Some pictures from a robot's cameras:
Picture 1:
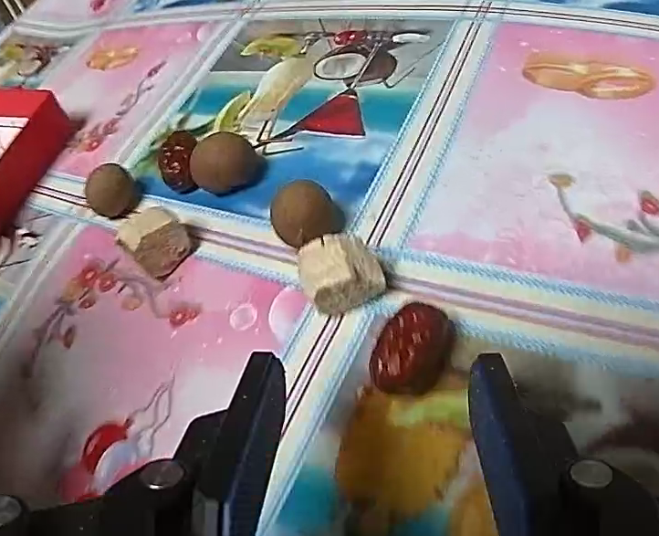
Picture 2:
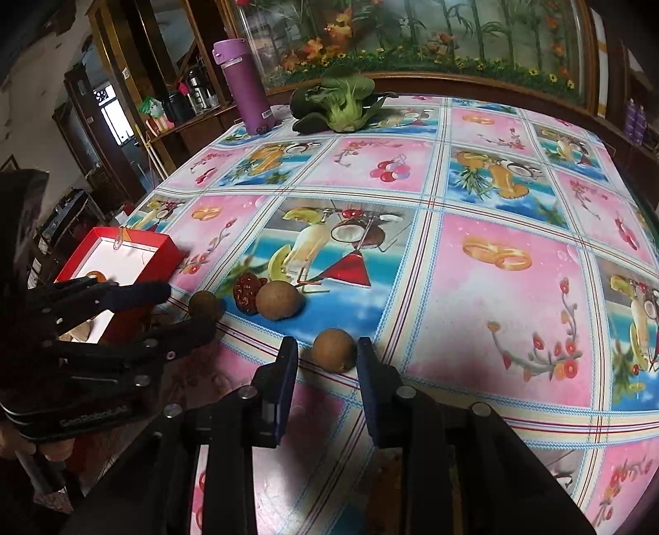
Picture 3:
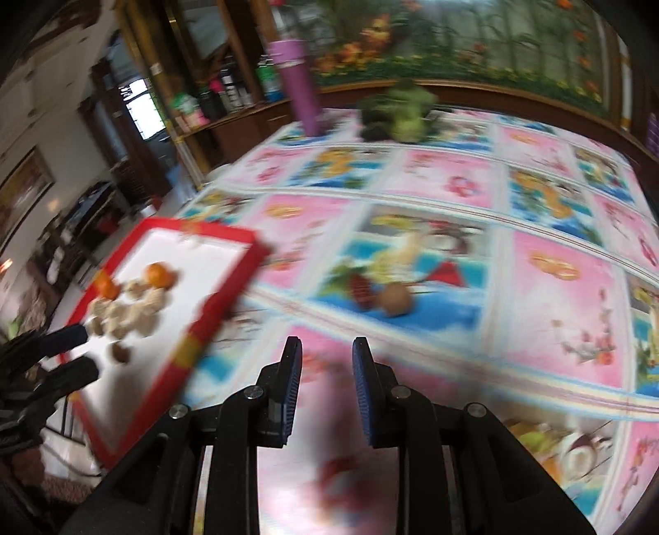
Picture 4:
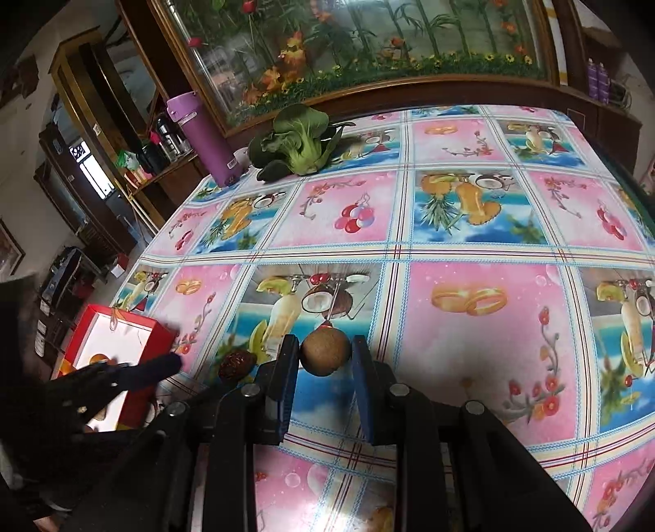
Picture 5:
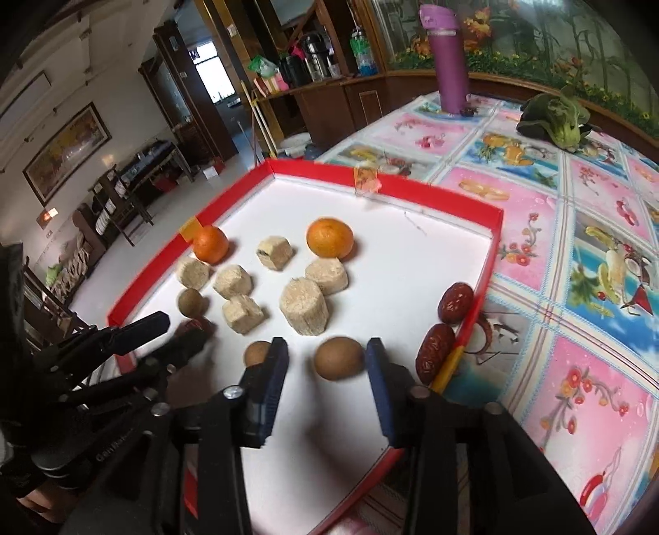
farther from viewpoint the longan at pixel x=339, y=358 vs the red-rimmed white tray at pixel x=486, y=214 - the red-rimmed white tray
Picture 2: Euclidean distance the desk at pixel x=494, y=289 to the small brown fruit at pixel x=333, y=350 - 10.2cm
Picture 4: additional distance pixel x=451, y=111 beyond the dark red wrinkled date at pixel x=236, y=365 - 14.9cm
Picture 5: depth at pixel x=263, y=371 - 9.2cm
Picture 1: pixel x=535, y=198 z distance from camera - 17.0cm
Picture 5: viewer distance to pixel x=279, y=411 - 12.4cm
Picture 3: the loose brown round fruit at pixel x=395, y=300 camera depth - 15.3cm
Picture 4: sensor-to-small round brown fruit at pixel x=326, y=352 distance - 11.1cm
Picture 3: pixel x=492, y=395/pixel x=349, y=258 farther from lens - pixel x=349, y=258
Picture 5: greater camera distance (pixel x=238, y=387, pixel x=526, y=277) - pixel x=526, y=277
